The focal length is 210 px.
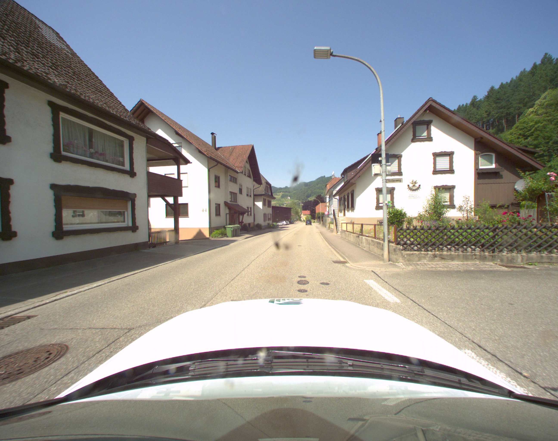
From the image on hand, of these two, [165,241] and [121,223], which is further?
[165,241]

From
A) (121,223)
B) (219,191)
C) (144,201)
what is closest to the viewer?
(121,223)

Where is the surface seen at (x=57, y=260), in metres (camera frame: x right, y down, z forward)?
(-7.45, 1.36, 6.91)

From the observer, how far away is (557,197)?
8002 millimetres

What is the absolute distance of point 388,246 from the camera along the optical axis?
24.2ft

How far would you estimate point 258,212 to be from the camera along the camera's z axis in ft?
130

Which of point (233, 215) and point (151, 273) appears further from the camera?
point (233, 215)

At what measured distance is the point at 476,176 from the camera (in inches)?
593

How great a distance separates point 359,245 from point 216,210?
1694 centimetres

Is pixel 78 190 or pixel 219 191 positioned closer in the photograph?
pixel 78 190

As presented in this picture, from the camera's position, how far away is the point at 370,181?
1575cm

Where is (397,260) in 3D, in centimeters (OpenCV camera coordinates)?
(381, 134, 694)

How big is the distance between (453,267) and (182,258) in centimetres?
980

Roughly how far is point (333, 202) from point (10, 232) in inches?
1389

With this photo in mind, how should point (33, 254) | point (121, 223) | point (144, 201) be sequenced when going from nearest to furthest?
point (33, 254), point (121, 223), point (144, 201)

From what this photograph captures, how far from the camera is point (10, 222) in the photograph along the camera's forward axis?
5.85m

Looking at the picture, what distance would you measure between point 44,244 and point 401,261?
11480 millimetres

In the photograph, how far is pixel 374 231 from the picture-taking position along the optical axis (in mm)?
9061

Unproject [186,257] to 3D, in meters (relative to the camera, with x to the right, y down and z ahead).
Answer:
(-4.38, 1.72, 9.52)

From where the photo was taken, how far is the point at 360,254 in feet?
29.3

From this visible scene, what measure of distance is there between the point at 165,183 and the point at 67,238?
550 cm

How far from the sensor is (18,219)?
6053 mm

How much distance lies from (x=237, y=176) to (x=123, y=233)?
57.0 feet
